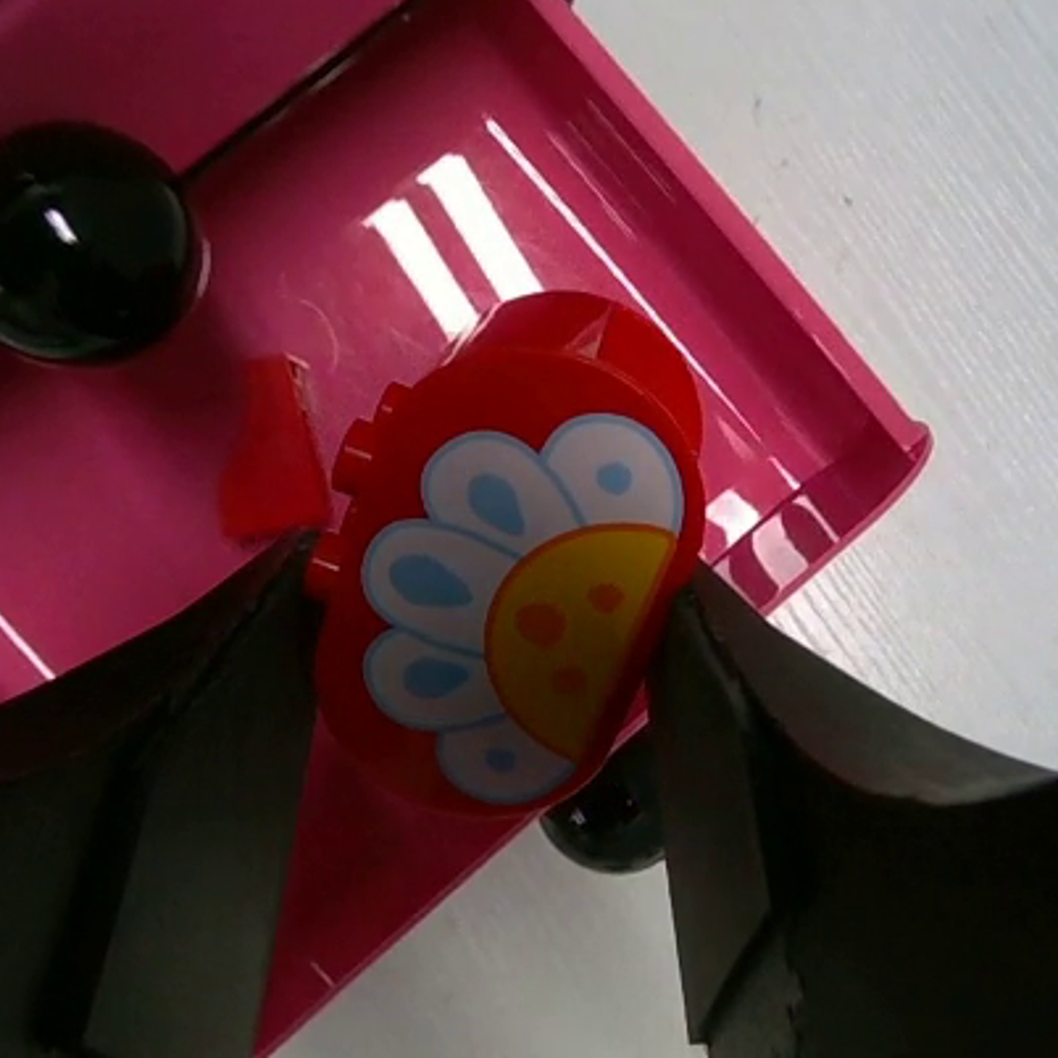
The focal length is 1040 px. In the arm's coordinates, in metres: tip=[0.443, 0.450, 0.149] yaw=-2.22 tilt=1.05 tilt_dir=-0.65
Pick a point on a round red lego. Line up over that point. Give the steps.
Round red lego: pixel (517, 546)
Where the gripper would land: (486, 556)
Gap right in the image ≈ 0.005 m
Gap up in the image ≈ 0.000 m
Image right, in the arm's axes = (cos(yaw), sin(yaw)) = (cos(-2.22), sin(-2.22)) = (-0.605, -0.797)
Image up, in the arm's axes = (-sin(yaw), cos(yaw)) = (0.797, -0.605)
Move = gap right · image right + gap up · image up = 0.005 · (-0.605, -0.797) + 0.000 · (0.797, -0.605) = (-0.003, -0.004) m
Target = tip + move = (0.443, 0.450) + (-0.003, -0.004) = (0.440, 0.446) m
Length of the move = √((-0.003)² + (-0.004)²) = 0.005 m
Already lined up (within 0.02 m)? 0.005 < 0.02, so yes
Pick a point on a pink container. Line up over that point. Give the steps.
Pink container: pixel (3, 559)
Where the gripper would land: (486, 556)
Gap right in the image ≈ -0.098 m
Gap up in the image ≈ 0.001 m
Image right, in the arm's axes = (cos(yaw), sin(yaw)) = (cos(-2.22), sin(-2.22)) = (-0.605, -0.797)
Image up, in the arm's axes = (-sin(yaw), cos(yaw)) = (0.797, -0.605)
Move = gap right · image right + gap up · image up = -0.098 · (-0.605, -0.797) + 0.001 · (0.797, -0.605) = (0.060, 0.078) m
Target = tip + move = (0.443, 0.450) + (0.060, 0.078) = (0.503, 0.528) m
Length of the move = √(0.060² + 0.078²) = 0.098 m
Already lined up (within 0.02 m)? 0.098 ≥ 0.02, so no
